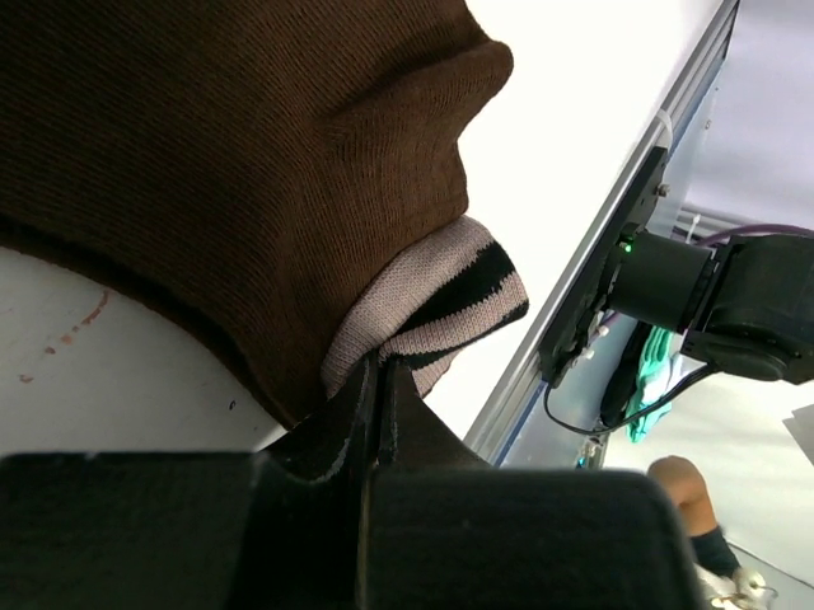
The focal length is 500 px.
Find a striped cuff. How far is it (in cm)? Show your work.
Position in the image: (450, 289)
Edges: (326, 393), (504, 250)
Span in the image = sqrt((504 - 326)^2 + (393 - 250)^2) = 228 px
Actual span: about 6.6 cm
Depth = focal length * actual span / span in the image = 500 * 6.6 / 228 = 14.5 cm
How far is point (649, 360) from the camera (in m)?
0.673
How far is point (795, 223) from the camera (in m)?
0.589
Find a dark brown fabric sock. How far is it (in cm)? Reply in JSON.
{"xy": [227, 159], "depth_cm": 8.4}
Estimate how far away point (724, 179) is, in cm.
59.8
